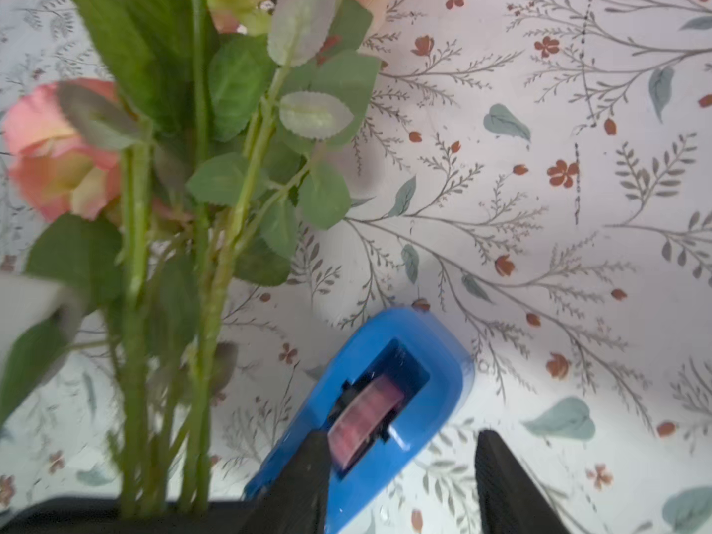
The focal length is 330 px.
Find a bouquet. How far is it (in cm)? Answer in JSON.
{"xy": [169, 166], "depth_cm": 13.2}
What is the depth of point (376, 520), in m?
0.179
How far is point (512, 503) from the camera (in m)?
0.068
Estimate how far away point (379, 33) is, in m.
0.244
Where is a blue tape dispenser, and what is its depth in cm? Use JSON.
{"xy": [394, 383], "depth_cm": 14.8}
